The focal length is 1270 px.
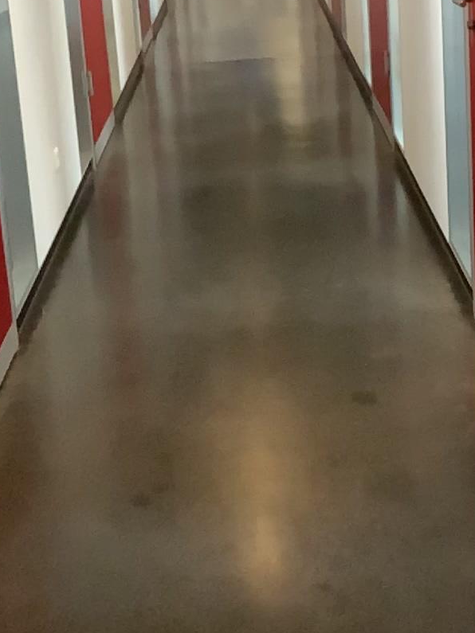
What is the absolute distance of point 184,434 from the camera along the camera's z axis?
353 cm

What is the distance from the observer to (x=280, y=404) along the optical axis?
12.0 ft

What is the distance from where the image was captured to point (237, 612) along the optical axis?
275cm

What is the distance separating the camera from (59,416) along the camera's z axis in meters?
3.68

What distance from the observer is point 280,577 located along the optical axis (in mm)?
2861

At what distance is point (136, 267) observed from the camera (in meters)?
4.89

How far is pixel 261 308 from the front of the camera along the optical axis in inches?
173

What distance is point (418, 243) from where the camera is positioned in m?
4.91
